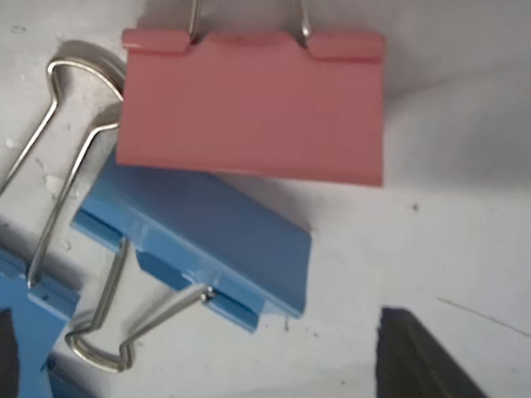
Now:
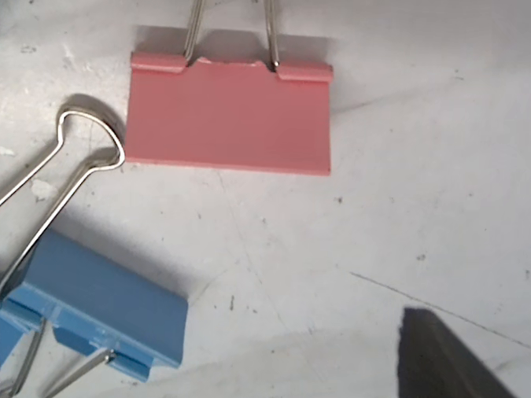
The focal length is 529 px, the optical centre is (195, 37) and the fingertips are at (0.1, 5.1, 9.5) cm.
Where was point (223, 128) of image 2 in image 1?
[238, 119]
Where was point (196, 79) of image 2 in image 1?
[205, 59]
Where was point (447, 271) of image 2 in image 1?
out of view
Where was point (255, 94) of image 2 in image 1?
[281, 77]
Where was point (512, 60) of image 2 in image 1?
out of view
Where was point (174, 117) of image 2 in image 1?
[182, 108]
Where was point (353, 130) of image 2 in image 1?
[424, 118]
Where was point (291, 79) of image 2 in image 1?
[327, 55]
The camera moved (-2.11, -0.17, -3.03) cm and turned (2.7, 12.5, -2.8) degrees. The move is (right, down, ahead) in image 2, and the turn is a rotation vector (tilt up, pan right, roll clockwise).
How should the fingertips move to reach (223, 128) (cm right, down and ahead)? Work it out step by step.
Same point in image 1: (238, 119)
Lens distortion: small
Without the rotation = (238, 119) rotated by (-2.7, -12.5, 2.8) degrees = (117, 145)
Disparity in x = 117 - 223 = -106 px
Pixels from centre = 117 - 195 = -78 px
Depth = (focal length · move right - pixels from centre · move ahead) / disparity = (529 · (-2.11) - (-78) · (-3.03)) / (-106) = (-1116.19 - 236.34) / (-106) = -1352.53 / (-106) = 12.8 cm
Right of the camera = (x - centre x) · depth / focal length = (223 - 195) · 12.8 / 529 = 0.7 cm
Down from the camera = (y - centre y) · depth / focal length = (128 - 37) · 12.8 / 529 = 2.2 cm
Offset = (right, down, depth) - fingertips = (0.7, 2.2, 12.8) - (0.1, 5.1, 9.5) = (0.6, -2.9, 3.3) cm
Between the fingers? no
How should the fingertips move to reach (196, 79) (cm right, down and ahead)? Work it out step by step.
Same point in image 1: (205, 59)
Lens distortion: small
Without the rotation = (205, 59) rotated by (-2.7, -12.5, 2.8) degrees = (86, 82)
Disparity in x = 86 - 196 = -110 px
Pixels from centre = 86 - 195 = -109 px
Depth = (focal length · move right - pixels from centre · move ahead) / disparity = (529 · (-2.11) - (-109) · (-3.03)) / (-110) = (-1116.19 - 330.27) / (-110) = -1446.46 / (-110) = 13.1 cm
Right of the camera = (x - centre x) · depth / focal length = (196 - 195) · 13.1 / 529 = 0.0 cm
Down from the camera = (y - centre y) · depth / focal length = (79 - 37) · 13.1 / 529 = 1.0 cm
Offset = (right, down, depth) - fingertips = (0.0, 1.0, 13.1) - (0.1, 5.1, 9.5) = (-0.1, -4.1, 3.6) cm
Between the fingers? no
